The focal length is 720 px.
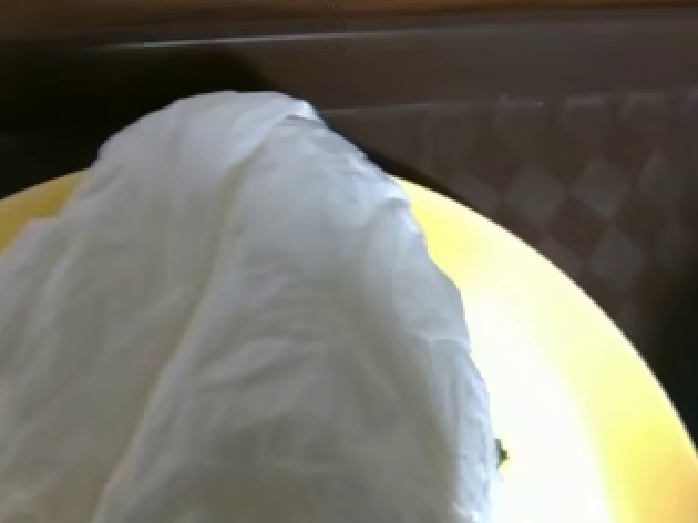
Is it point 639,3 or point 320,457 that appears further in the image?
point 639,3

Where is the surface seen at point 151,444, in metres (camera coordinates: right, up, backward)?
(-0.025, -0.023, -0.089)

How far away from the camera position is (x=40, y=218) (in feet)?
0.389

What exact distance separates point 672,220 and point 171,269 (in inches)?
5.23

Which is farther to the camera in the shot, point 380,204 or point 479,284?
point 479,284

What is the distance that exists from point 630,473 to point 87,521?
108mm

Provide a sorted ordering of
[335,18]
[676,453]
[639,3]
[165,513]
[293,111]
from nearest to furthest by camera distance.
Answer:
[165,513] → [293,111] → [676,453] → [335,18] → [639,3]

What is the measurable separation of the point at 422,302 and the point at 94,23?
0.099 m

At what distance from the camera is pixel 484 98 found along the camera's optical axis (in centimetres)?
17.4

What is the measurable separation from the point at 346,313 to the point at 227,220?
0.021 metres

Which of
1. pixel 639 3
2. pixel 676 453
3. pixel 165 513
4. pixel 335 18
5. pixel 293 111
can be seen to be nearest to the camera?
pixel 165 513

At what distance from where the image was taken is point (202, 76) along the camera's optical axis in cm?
15.1

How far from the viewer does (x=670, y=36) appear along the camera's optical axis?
0.192 m

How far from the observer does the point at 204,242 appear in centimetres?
9.9

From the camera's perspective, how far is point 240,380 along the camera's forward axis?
0.294ft

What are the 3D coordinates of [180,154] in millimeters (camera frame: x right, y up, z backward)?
(-24, 15, -103)

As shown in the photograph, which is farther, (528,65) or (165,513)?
(528,65)

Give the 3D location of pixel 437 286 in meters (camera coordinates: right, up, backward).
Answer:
(0.012, -0.004, -0.100)

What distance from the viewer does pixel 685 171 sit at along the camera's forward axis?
187 mm

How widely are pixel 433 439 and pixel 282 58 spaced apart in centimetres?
9.6

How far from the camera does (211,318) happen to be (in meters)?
0.092

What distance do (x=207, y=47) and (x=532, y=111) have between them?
78 millimetres

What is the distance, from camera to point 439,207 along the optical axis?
13.9cm
